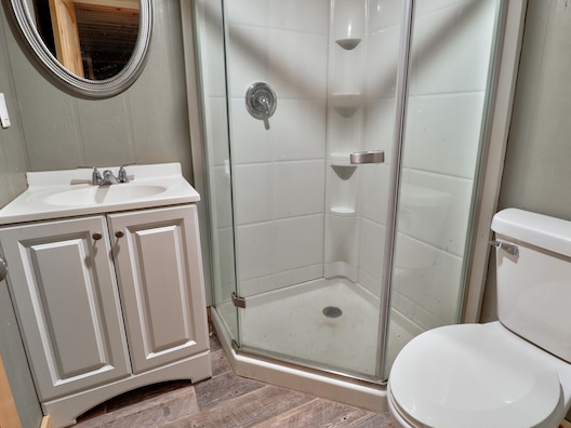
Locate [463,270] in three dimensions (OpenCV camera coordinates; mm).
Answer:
(762, 242, 1438)

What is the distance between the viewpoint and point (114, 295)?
1232 mm

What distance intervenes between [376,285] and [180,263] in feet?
2.95

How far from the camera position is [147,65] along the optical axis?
4.98ft

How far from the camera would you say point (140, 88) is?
153 cm

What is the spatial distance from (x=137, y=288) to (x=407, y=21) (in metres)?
1.30

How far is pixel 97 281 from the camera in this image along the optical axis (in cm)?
120

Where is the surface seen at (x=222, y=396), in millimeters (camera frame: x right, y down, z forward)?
(-267, 766, 1418)

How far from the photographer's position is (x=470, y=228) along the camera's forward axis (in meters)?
1.38

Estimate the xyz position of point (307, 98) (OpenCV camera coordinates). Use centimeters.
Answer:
(12, -62, 178)

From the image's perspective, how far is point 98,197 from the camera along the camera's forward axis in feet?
4.49

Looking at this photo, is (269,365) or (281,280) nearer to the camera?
(269,365)

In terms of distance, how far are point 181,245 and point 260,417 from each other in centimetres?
73

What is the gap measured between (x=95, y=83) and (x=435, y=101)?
4.73 feet

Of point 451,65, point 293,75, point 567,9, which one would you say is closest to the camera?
point 567,9

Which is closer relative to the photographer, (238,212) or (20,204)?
(20,204)

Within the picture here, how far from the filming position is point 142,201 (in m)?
1.18

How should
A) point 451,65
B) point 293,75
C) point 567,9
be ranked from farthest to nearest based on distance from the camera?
point 293,75
point 451,65
point 567,9

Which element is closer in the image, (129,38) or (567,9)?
(567,9)

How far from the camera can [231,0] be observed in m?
1.50

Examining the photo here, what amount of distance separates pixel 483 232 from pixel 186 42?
1553mm

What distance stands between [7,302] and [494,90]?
1.80m

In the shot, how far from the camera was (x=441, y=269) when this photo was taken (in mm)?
1507
